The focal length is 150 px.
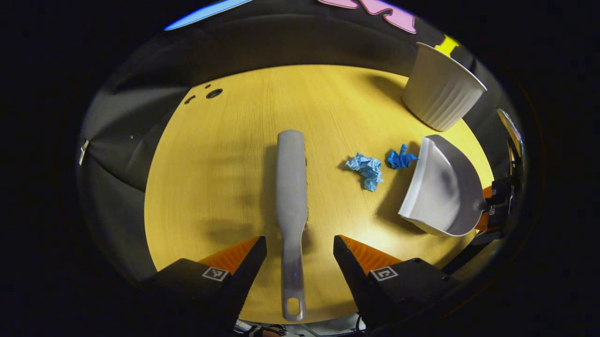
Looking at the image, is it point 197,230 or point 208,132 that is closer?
point 197,230

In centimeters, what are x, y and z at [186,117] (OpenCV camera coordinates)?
(-31.1, -16.5, 30.1)

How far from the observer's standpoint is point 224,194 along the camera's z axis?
21.3 cm

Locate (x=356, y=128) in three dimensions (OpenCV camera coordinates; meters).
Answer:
(0.112, -0.094, 0.271)

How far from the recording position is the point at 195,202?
0.206 metres

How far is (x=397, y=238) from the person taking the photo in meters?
0.172

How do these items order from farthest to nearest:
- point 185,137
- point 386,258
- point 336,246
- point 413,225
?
point 185,137 → point 413,225 → point 336,246 → point 386,258

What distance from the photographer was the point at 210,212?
199 millimetres

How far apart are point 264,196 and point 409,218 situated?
0.215m

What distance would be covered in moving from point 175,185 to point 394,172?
0.411 meters

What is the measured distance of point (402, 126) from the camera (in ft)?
0.913

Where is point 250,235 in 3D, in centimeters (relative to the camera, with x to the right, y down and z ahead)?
(-6.9, 10.4, 18.5)

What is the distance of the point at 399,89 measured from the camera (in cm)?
36.7

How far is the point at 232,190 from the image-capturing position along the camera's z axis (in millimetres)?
216

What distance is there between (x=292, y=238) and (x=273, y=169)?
13.2 cm

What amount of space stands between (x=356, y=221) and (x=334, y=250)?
0.075 metres

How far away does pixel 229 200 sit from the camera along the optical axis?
0.208 metres

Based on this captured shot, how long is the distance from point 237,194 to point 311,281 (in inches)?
7.19

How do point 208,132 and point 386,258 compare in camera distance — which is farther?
point 208,132

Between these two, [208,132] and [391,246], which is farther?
[208,132]

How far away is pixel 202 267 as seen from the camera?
6.2 cm

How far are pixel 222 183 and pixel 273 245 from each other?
13.6 cm

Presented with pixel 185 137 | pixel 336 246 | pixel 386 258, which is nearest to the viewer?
pixel 386 258
